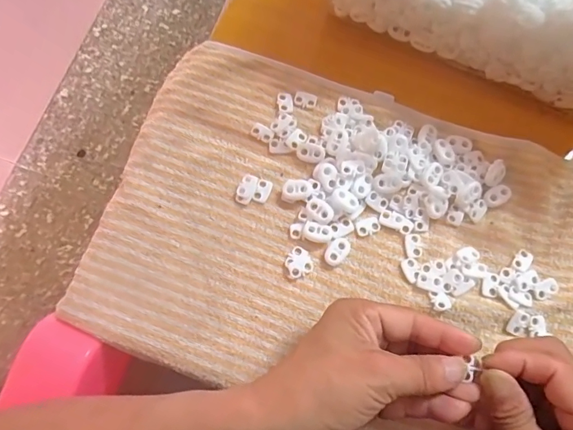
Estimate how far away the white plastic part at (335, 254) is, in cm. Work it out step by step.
Edges: (346, 238), (328, 264)
Physical span ≈ 2.4 cm
Span in pixels = √((346 - 328)² + (264 - 238)²) = 32 px
Focal length ≈ 430 px
Distance = focal length · physical span / span in pixels = 430 · 2.4 / 32 = 32.2 cm
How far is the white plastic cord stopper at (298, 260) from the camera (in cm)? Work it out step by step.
Edges: (297, 246), (297, 279)
Physical span ≈ 2.5 cm
Span in pixels = 279 - 246 = 33 px
Distance = focal length · physical span / span in pixels = 430 · 2.5 / 33 = 32.6 cm
